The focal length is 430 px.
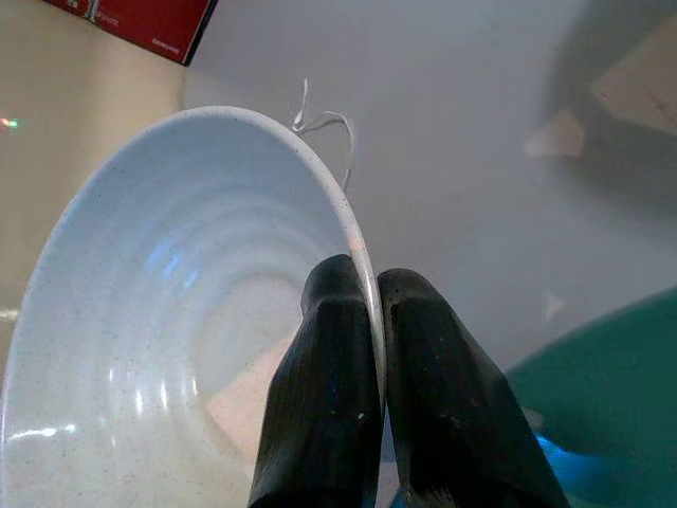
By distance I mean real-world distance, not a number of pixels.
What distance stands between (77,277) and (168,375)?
0.051 m

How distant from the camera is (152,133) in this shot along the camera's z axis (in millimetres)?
136

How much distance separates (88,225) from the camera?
0.515ft

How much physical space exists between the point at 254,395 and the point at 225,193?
0.234ft

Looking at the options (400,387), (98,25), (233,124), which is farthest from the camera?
(98,25)

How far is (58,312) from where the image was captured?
16.4cm

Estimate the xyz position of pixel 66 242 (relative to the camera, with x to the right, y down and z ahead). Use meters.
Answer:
(-0.101, -0.002, 0.157)

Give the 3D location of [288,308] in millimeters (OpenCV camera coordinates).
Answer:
(-17, 20, 146)

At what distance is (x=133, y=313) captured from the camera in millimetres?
171

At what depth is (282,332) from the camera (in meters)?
0.146

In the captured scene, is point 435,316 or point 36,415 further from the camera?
point 36,415

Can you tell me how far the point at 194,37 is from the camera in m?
0.546

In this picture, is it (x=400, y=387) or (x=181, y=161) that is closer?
(x=400, y=387)

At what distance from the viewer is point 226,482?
14.7cm

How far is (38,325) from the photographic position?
0.529 ft

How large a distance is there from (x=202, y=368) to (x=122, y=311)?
4.0 centimetres

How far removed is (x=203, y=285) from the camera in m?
0.167

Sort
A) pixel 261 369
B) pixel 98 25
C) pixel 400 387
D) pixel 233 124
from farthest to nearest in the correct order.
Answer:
pixel 98 25 → pixel 261 369 → pixel 233 124 → pixel 400 387

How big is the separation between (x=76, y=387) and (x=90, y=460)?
28 millimetres

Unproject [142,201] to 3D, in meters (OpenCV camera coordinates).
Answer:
(-0.071, -0.017, 0.154)

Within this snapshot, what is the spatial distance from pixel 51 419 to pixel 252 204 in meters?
0.112

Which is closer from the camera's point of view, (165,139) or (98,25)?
(165,139)

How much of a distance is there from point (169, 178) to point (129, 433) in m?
0.098
